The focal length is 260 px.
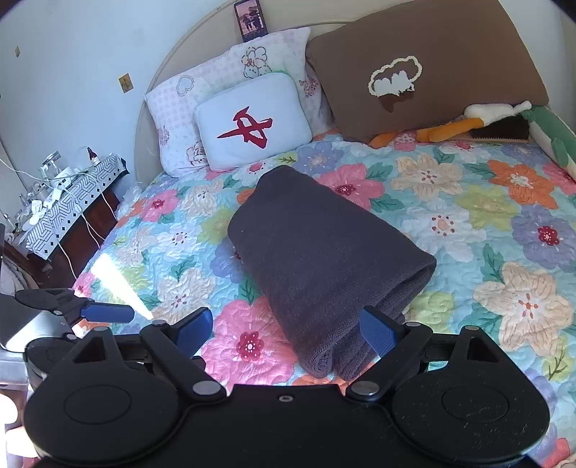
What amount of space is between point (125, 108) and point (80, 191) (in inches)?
18.55

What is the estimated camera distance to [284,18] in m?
0.585

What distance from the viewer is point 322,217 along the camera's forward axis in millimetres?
378

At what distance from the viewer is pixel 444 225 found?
406 millimetres

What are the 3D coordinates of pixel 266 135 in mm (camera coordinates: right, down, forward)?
(-53, -324, 715)

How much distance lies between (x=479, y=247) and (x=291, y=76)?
0.657 metres

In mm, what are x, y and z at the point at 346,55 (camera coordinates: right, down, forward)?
(161, -504, 552)

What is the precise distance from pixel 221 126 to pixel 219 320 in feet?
1.902

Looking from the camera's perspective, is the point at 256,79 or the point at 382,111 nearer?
the point at 382,111

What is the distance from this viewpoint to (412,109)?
55.3 centimetres

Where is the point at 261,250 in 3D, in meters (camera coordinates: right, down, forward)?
(-0.034, 0.000, 0.389)

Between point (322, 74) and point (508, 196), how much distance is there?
0.570 metres

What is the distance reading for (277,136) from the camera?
28.15 inches

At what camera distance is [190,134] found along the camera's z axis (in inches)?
32.59

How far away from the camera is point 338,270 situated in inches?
12.32

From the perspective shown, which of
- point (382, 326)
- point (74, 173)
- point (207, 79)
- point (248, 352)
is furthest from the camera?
point (74, 173)

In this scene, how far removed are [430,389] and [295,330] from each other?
250 mm

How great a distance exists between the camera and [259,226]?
42.0cm

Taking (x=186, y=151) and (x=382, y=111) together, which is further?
(x=186, y=151)

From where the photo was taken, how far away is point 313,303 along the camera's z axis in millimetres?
297

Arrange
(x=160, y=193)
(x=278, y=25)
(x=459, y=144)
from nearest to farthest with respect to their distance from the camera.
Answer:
(x=459, y=144) < (x=278, y=25) < (x=160, y=193)

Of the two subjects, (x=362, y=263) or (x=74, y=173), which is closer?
(x=362, y=263)

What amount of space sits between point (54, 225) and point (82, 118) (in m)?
0.653
